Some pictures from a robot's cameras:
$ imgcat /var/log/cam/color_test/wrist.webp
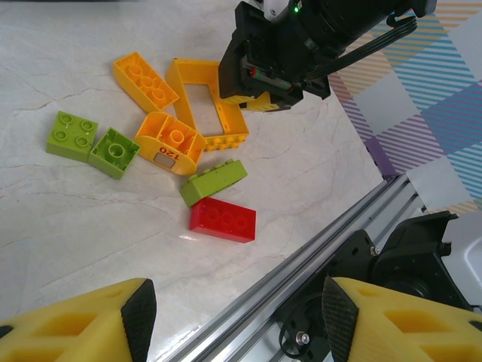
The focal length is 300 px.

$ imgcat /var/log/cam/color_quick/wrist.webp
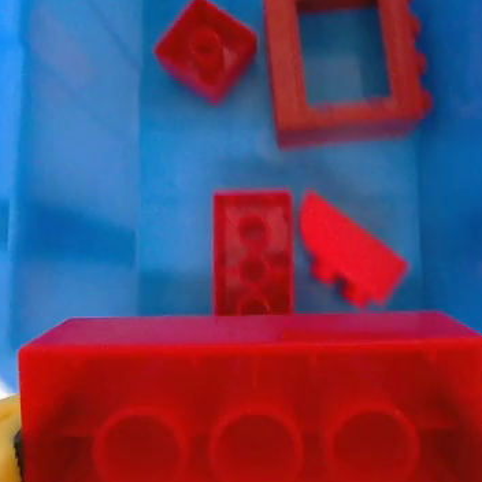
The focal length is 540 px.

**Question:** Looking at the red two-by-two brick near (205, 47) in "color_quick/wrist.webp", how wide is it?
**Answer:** 1.4 in.

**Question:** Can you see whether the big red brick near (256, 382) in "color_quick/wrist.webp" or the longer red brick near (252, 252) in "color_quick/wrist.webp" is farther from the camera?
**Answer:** The longer red brick.

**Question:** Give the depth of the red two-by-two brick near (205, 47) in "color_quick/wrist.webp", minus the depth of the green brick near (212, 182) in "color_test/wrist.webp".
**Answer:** -2.2 in.

